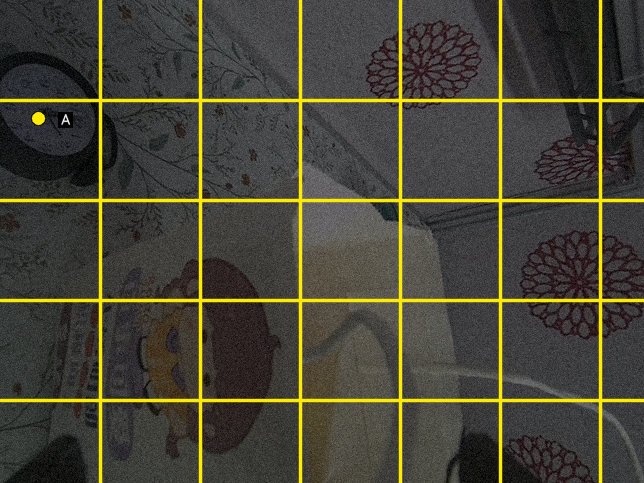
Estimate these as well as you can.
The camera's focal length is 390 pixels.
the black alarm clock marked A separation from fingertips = 12.4 inches
